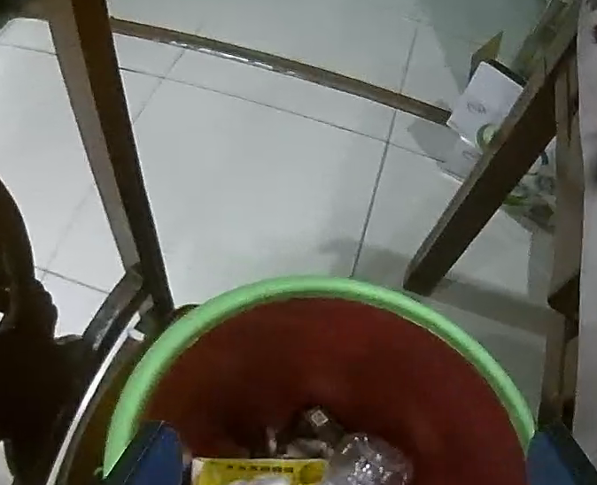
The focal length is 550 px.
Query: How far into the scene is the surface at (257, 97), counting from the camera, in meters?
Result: That's 1.247 m.
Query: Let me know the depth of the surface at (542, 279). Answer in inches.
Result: Maybe 42.9 in.
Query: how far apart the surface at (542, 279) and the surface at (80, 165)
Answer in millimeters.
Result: Just about 1023 mm.
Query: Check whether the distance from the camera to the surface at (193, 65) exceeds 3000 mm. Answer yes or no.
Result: no
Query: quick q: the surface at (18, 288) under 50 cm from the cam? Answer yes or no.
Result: yes
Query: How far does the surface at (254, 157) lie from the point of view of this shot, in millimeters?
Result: 1153 mm from the camera.
